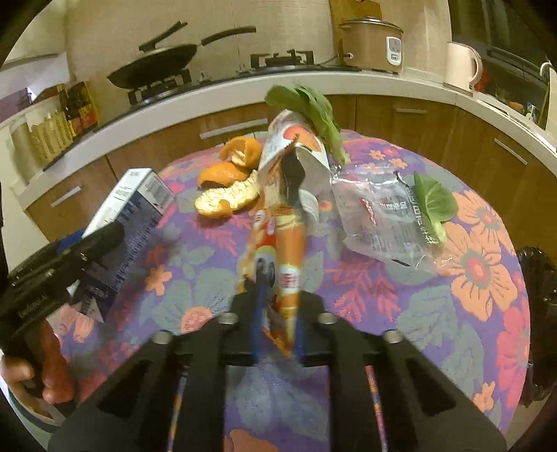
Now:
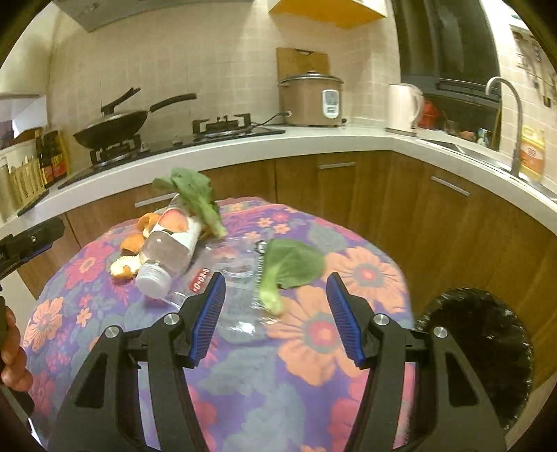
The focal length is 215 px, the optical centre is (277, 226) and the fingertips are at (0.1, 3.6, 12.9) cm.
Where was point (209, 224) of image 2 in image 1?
[335, 148]
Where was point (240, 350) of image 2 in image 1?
[420, 293]
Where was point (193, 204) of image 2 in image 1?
[320, 121]
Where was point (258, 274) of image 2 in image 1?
[413, 205]
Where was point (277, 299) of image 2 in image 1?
[444, 234]
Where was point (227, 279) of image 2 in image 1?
[382, 211]
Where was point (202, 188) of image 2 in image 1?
[325, 105]
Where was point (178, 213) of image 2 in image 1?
[305, 130]
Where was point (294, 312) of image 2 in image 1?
[450, 248]
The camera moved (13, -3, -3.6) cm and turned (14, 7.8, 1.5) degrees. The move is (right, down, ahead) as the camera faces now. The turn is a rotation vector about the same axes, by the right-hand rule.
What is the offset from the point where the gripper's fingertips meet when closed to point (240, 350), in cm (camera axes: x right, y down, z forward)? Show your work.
Same point in image 1: (420, 293)
Lens distortion: too large to triangulate
Estimated depth: about 17.0 cm
Right of the camera: about -3.5 cm
Down from the camera: about 11.5 cm
Offset = (right, down, depth) - fingertips = (-3.5, 11.5, 17.0) - (0.1, 3.6, 12.9) = (-3.6, 7.9, 4.1) cm
Is that point where the fingertips would close? no
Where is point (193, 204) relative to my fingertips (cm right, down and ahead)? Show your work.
Same point in image 1: (320, 121)
Lens distortion: too large to triangulate
Estimated depth: about 27.3 cm
Right of the camera: about -11.5 cm
Down from the camera: about -2.9 cm
Offset = (right, down, depth) - fingertips = (-11.5, -2.9, 27.3) - (0.1, 3.6, 12.9) = (-11.6, -6.5, 14.4) cm
Is that point where the fingertips would close? no
